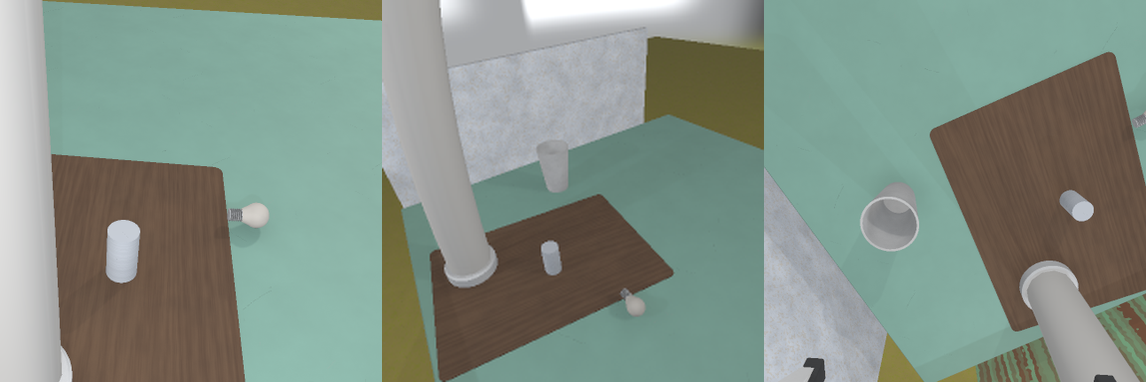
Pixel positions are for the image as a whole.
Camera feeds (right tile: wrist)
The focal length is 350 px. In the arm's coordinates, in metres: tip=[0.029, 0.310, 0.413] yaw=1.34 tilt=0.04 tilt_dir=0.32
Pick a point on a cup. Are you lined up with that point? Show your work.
Cup: at (891, 218)
Spot straight below the gripper: (942, 161)
Offset right in the image ≈ -0.073 m
Offset up in the image ≈ -0.084 m
Image right, in the arm's axes = (cos(yaw), sin(yaw)) = (cos(1.34), sin(1.34)) = (0.229, 0.973)
Image up, in the arm's axes = (-sin(yaw), cos(yaw)) = (-0.973, 0.229)
Move = offset right * image right + offset up * image up = -0.073 * (0.229, 0.973) + (-0.084) * (-0.973, 0.229) = (0.065, -0.090) m
Goal = tip + move = (0.029, 0.310) + (0.065, -0.090) = (0.094, 0.220) m
Length of the move = sqrt(0.065^2 + (-0.090)^2) = 0.111 m
Lined up (within 0.02 m)? 0.111 >= 0.02, so no
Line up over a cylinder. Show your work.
Cylinder: at (1076, 206)
Spot straight below the gripper: (942, 161)
Offset right in the image ≈ 0.184 m
Offset up in the image ≈ -0.045 m
Image right, in the arm's axes = (cos(yaw), sin(yaw)) = (cos(1.34), sin(1.34)) = (0.229, 0.973)
Image up, in the arm's axes = (-sin(yaw), cos(yaw)) = (-0.973, 0.229)
Move = offset right * image right + offset up * image up = 0.184 * (0.229, 0.973) + (-0.045) * (-0.973, 0.229) = (0.086, 0.169) m
Goal = tip + move = (0.029, 0.310) + (0.086, 0.169) = (0.115, 0.479) m
Length of the move = sqrt(0.086^2 + 0.169^2) = 0.190 m
Lined up before the move (within 0.02 m)? 0.190 >= 0.02, so no
